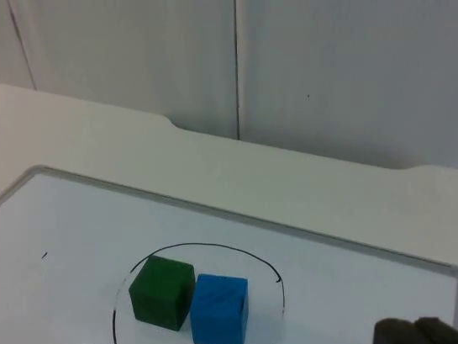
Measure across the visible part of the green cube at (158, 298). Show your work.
Actual size ≈ 6.6 cm
Endpoints: (152, 324), (169, 260)
Apparent size = √((169 − 152)² + (324 − 260)²) = 66 px
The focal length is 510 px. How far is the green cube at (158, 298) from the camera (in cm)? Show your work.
Depth = focal length × actual size / apparent size = 510 × 6.6 / 66 = 51.0 cm
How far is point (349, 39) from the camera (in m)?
0.655
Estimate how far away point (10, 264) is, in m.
0.600
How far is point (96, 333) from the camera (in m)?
0.519
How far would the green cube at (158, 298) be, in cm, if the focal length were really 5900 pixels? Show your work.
Depth = focal length × actual size / apparent size = 5900 × 6.6 / 66 = 590.0 cm
